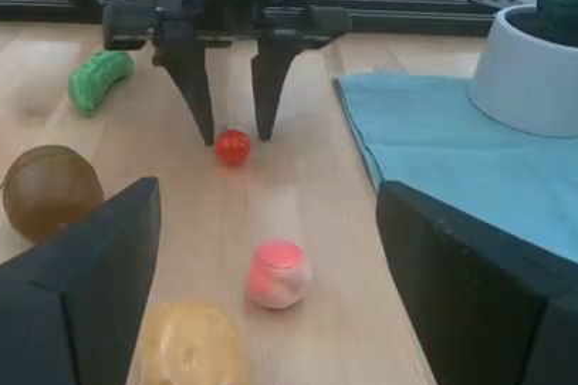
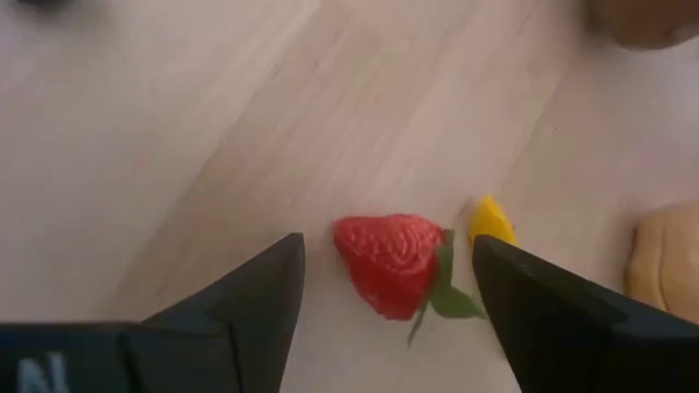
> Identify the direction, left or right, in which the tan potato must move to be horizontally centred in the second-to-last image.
right
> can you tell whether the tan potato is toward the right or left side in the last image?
right
